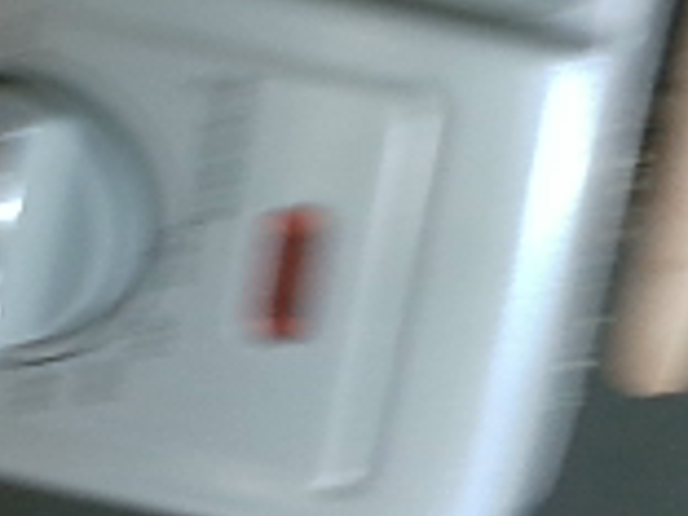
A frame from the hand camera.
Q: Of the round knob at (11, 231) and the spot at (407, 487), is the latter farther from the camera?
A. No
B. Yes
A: B. Yes
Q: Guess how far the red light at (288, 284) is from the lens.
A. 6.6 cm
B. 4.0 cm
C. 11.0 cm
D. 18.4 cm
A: D. 18.4 cm
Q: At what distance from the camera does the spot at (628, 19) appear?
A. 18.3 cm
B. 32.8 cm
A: A. 18.3 cm
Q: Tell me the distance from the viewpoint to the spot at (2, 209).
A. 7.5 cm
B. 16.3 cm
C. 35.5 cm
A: B. 16.3 cm
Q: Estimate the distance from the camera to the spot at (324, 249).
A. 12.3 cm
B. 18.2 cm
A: B. 18.2 cm
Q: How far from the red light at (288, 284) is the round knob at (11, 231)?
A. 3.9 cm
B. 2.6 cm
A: A. 3.9 cm
